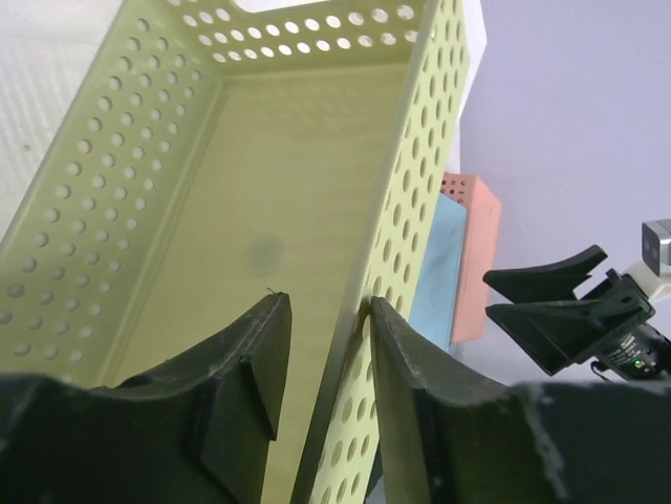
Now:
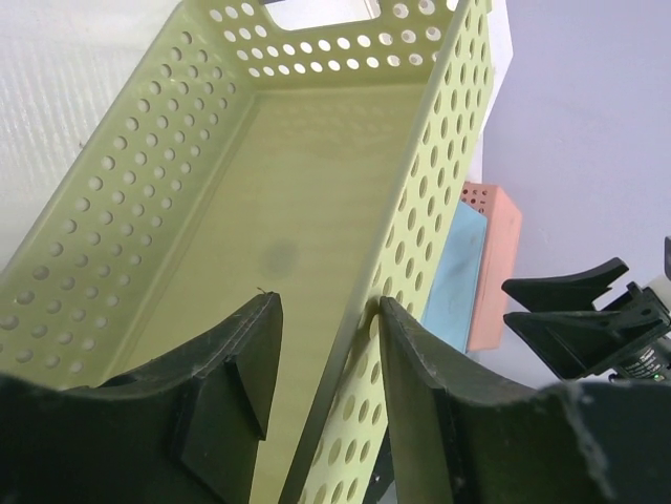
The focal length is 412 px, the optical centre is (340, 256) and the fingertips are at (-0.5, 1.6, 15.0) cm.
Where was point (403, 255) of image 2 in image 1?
[390, 252]
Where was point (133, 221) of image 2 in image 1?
[108, 226]
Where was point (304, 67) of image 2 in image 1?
[272, 51]
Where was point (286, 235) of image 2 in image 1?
[269, 232]
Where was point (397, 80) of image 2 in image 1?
[371, 60]
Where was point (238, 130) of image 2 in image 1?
[208, 120]
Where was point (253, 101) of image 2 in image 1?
[220, 88]
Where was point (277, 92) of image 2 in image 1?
[245, 77]
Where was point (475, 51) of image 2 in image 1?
[450, 32]
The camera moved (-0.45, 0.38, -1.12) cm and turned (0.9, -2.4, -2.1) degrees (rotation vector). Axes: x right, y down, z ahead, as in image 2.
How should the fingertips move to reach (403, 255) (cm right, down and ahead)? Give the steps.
Match in image 1: (390, 252)
Lens distortion: small
With the camera's turn undone = (390, 252) rotated by (-0.9, 2.4, 2.1) degrees = (408, 261)
Shift in y = 261 − 255 = 6 px, too small to triangulate
Depth by eye ≈ 15.8 cm
Right of the camera = (x − centre x) × depth / focal length = (403 − 340) × 15.8 / 412 = 2.4 cm
Down from the camera = (y − centre y) × depth / focal length = (255 − 256) × 15.8 / 412 = 0.0 cm
Offset = (right, down, depth) − fingertips = (2.4, 0.0, 15.8) − (-0.5, 1.6, 15.0) = (2.9, -1.6, 0.8) cm
Between the fingers? no
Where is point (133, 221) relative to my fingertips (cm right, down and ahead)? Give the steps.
Match in image 1: (108, 226)
Lens distortion: small
With the camera's turn undone = (108, 226) rotated by (-0.9, 2.4, 2.1) degrees = (132, 225)
Shift in y = 225 − 221 = 4 px, too small to triangulate
Depth by eye ≈ 25.9 cm
Right of the camera = (x − centre x) × depth / focal length = (133 − 340) × 25.9 / 412 = -13.0 cm
Down from the camera = (y − centre y) × depth / focal length = (221 − 256) × 25.9 / 412 = -2.2 cm
Offset = (right, down, depth) − fingertips = (-13.0, -2.2, 25.9) − (-0.5, 1.6, 15.0) = (-12.5, -3.8, 10.9) cm
Between the fingers? no
